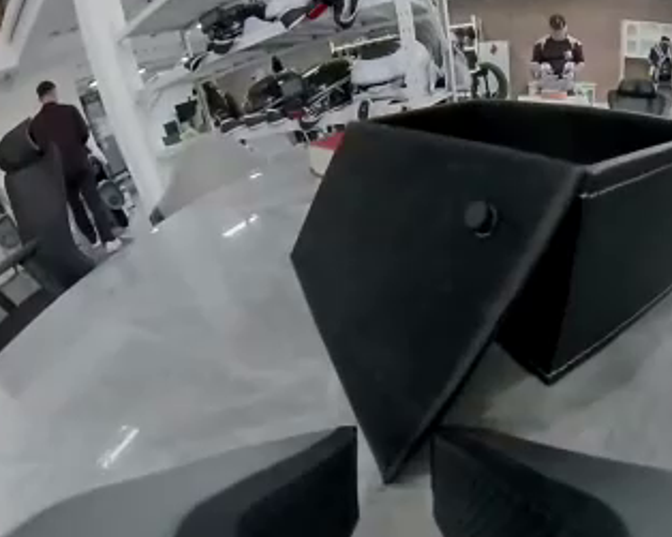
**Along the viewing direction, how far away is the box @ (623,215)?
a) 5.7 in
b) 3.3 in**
b

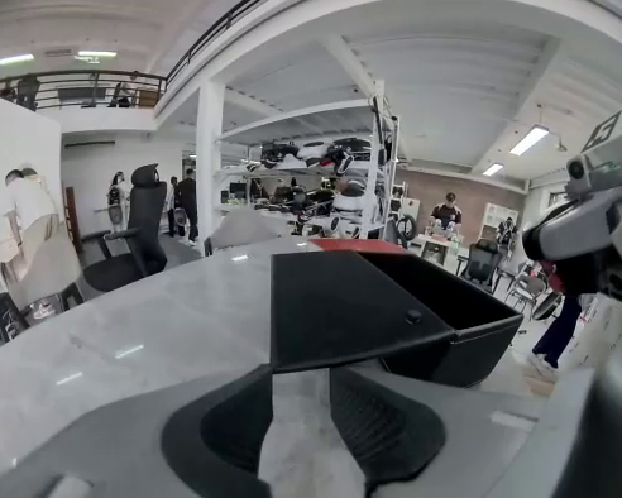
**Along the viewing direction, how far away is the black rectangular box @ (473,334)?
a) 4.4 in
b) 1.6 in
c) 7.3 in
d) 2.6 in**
a

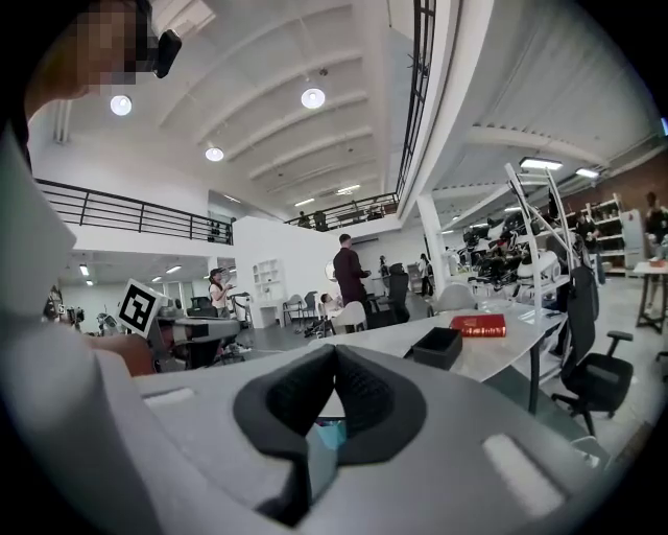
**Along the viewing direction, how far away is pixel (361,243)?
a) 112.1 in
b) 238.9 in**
b

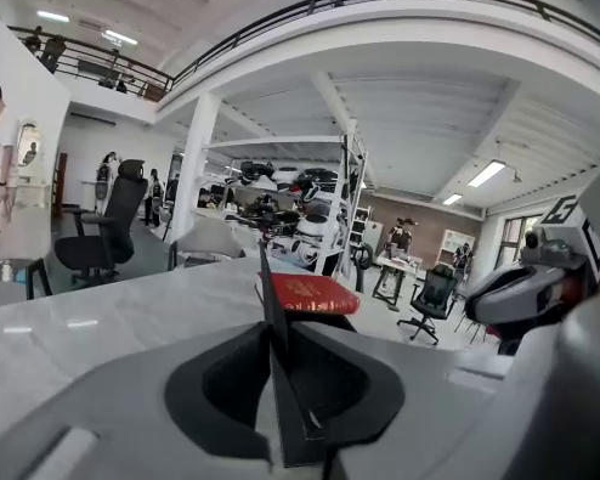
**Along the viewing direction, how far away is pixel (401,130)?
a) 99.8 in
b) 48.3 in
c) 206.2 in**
a

